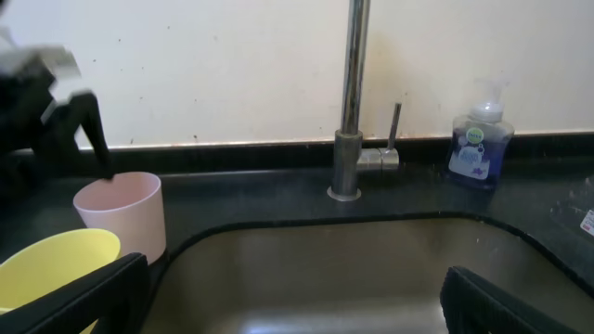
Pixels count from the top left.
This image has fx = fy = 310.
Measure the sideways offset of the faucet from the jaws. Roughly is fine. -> right: 7 centimetres
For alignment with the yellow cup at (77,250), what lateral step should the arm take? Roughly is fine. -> left: 18 centimetres
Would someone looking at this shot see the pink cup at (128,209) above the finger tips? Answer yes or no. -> yes
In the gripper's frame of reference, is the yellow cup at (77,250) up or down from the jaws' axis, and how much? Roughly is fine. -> down: 9 centimetres
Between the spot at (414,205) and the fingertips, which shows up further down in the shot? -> the fingertips
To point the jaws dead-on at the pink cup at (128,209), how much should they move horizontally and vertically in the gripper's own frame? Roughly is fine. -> left: 15 centimetres, down: 8 centimetres
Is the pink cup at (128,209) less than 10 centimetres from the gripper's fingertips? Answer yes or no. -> no
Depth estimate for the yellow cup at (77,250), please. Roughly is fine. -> approx. 24 centimetres
